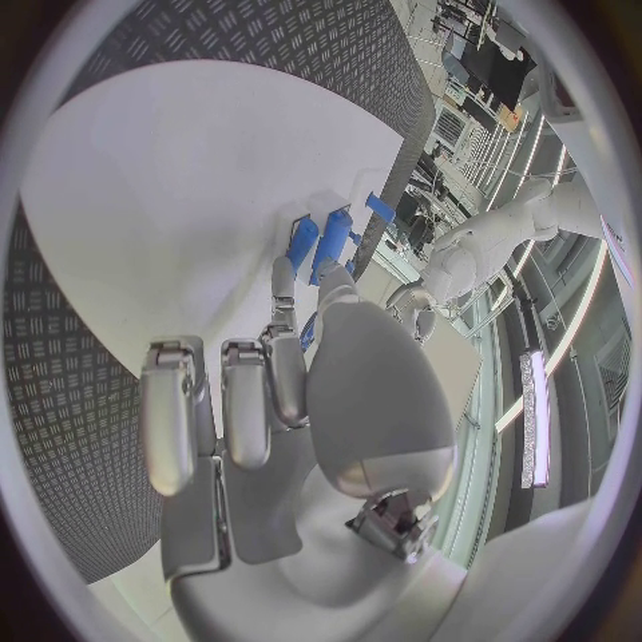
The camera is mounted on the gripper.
the spot at pixel 455,384 z distance from camera: 107.5 cm.
the spot at pixel 462,232 distance from viewpoint: 27.9 cm.
distance from the spot at pixel 213,348 to the spot at pixel 369,191: 25.1 cm.
